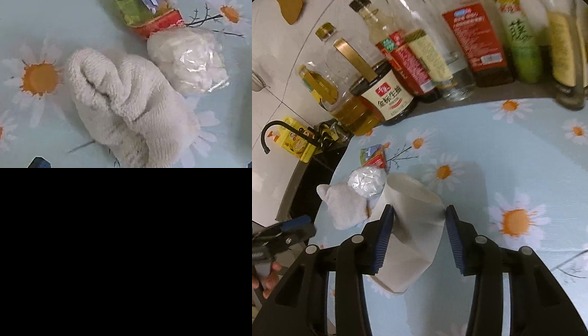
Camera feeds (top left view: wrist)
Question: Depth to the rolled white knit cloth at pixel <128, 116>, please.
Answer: 144 mm

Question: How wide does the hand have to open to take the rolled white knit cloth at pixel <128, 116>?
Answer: 58 mm

